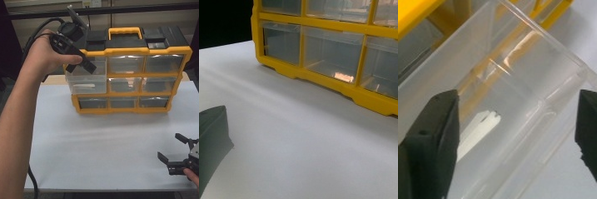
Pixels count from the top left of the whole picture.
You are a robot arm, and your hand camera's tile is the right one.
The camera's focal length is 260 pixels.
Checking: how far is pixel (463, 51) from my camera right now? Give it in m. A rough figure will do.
Around 0.17 m
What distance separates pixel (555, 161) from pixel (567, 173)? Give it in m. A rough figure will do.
Around 0.03 m
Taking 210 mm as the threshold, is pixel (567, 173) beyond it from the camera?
Yes
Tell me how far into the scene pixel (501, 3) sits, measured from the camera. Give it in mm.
Around 145 mm
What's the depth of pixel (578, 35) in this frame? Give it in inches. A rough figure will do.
Around 18 in
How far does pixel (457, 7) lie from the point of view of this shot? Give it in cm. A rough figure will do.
Around 19 cm
